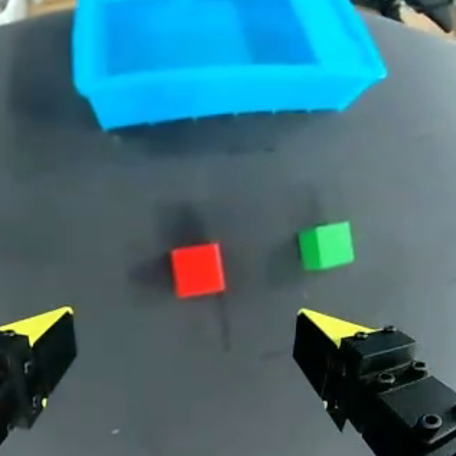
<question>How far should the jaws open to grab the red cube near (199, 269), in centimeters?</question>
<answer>~3.2 centimeters.</answer>
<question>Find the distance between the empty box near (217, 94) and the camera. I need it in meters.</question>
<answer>~0.205 meters.</answer>
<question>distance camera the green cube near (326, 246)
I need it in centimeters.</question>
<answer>~19.8 centimeters.</answer>
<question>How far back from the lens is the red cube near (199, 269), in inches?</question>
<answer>~7.4 inches.</answer>
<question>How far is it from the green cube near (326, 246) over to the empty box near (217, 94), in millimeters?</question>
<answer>~132 millimeters.</answer>
